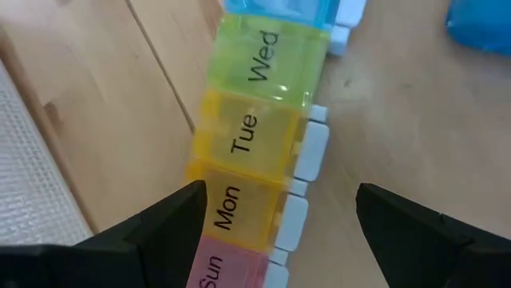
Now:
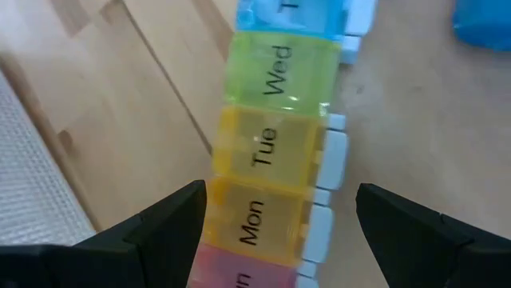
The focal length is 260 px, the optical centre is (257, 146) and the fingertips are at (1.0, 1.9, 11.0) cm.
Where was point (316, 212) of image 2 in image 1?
[291, 201]
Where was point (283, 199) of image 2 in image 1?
[260, 187]
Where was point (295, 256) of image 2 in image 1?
[268, 243]
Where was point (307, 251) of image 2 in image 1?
[280, 239]
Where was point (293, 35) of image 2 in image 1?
[281, 21]
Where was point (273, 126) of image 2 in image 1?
[254, 113]
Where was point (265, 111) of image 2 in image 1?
[248, 98]
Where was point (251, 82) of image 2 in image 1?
[236, 67]
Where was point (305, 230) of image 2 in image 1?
[279, 219]
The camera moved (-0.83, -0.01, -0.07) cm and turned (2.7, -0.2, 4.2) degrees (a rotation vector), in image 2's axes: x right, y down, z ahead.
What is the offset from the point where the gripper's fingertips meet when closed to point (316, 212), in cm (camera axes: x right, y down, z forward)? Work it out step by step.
Match in image 1: (291, 201)
Lens distortion: small
Without the rotation = (291, 201) rotated by (-2.7, 0.2, -4.2) degrees = (297, 211)
Disparity in x = 297 - 316 = -19 px
Pixels from centre = 297 - 257 = 40 px
Depth = (focal length * move right - pixels from centre * move ahead) / disparity = (260 * (-0.83) - 40 * (-0.07)) / (-19) = (-215.8 - (-2.8)) / (-19) = -213 / (-19) = 11.2 cm
Right of the camera = (x - centre x) * depth / focal length = (316 - 257) * 11.2 / 260 = 2.5 cm
Down from the camera = (y - centre y) * depth / focal length = (212 - 146) * 11.2 / 260 = 2.8 cm
From the fingertips = (right, down, depth) - fingertips = (2.5, 2.8, 11.2) - (1.0, 1.9, 11.0) = (1.5, 0.9, 0.2) cm
Between the fingers? yes
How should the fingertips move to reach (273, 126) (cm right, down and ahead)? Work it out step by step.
Match in image 1: (254, 113)
Lens distortion: small
Without the rotation = (254, 113) rotated by (-2.7, 0.2, -4.2) degrees = (253, 126)
Disparity in x = 253 - 273 = -20 px
Pixels from centre = 253 - 257 = -4 px
Depth = (focal length * move right - pixels from centre * move ahead) / disparity = (260 * (-0.83) - (-4) * (-0.07)) / (-20) = (-215.8 - 0.28) / (-20) = -216.08 / (-20) = 10.8 cm
Right of the camera = (x - centre x) * depth / focal length = (273 - 257) * 10.8 / 260 = 0.7 cm
Down from the camera = (y - centre y) * depth / focal length = (126 - 146) * 10.8 / 260 = -0.8 cm
From the fingertips = (right, down, depth) - fingertips = (0.7, -0.8, 10.8) - (1.0, 1.9, 11.0) = (-0.3, -2.7, -0.2) cm
Between the fingers? no
